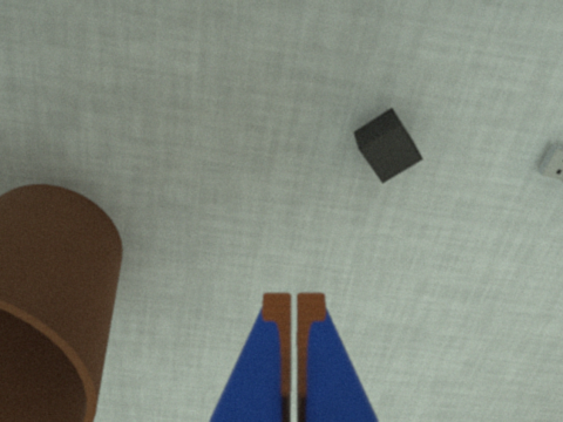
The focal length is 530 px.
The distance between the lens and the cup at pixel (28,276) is 6.3 inches.
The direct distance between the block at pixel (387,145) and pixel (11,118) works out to 5.6 inches.
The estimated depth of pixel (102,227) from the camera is 8.4 inches.
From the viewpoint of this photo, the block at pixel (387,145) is 7.4 inches away.
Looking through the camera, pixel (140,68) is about 7.6 inches away.
